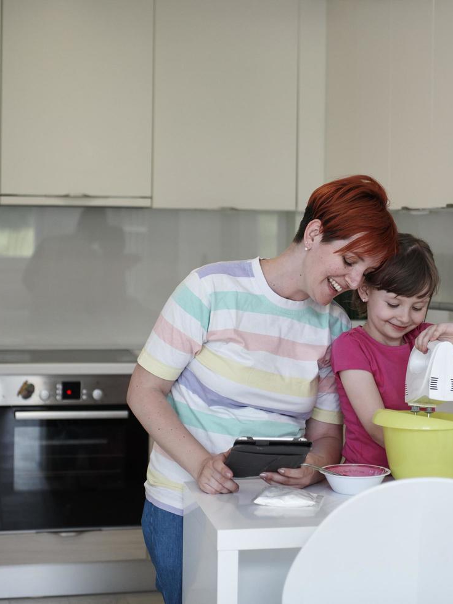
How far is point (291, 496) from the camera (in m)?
1.52
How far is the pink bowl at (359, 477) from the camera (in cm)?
160.4
